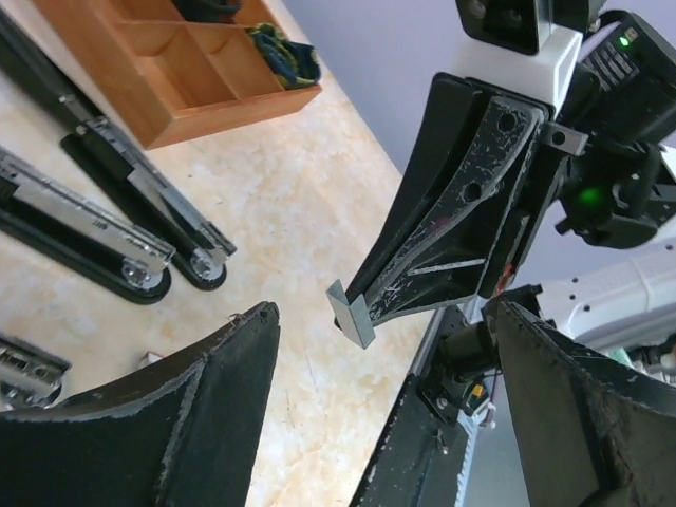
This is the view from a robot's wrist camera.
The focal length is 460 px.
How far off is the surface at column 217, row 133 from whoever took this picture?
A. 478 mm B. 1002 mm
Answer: A.
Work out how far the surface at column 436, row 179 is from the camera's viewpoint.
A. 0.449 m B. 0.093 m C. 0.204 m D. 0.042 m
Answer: C.
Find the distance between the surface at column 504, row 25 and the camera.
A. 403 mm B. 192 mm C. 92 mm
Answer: B.
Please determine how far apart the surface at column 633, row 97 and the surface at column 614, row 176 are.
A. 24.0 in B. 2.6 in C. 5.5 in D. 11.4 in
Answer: B.
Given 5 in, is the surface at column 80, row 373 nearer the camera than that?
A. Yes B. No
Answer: B.
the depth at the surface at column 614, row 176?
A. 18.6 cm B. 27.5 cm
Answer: B.
